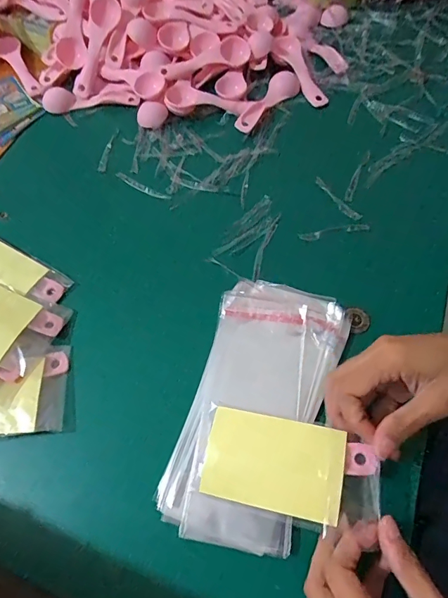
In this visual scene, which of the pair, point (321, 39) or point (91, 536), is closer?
point (91, 536)

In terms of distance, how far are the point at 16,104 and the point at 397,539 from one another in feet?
1.842

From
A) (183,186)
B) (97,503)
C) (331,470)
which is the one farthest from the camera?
(183,186)

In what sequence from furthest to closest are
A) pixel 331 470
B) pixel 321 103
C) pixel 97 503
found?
pixel 321 103 > pixel 97 503 > pixel 331 470

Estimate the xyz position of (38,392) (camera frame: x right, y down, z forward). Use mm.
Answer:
(-146, 74, 314)

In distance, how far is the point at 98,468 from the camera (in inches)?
11.88

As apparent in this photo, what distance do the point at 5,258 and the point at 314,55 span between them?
430 mm

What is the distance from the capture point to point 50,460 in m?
0.296

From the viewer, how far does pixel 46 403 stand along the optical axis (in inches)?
12.30

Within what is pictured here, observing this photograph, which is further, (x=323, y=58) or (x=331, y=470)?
(x=323, y=58)

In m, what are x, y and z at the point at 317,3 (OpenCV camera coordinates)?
(0.121, -0.382, 0.523)

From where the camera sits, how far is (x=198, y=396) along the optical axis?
0.310m

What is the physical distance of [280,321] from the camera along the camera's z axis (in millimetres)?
331

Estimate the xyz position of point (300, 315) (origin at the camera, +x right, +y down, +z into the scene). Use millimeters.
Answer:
(63, 14, 329)

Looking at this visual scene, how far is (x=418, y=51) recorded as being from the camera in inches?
18.67

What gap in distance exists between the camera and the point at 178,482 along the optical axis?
283 millimetres

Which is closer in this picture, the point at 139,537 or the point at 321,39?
the point at 139,537

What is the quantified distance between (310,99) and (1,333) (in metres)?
0.411

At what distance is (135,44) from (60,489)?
47.3 centimetres

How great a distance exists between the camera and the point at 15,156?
0.446 m

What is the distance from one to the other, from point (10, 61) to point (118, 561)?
0.560m

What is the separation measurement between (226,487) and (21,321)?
213 millimetres

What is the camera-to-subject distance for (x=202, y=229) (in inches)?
15.42
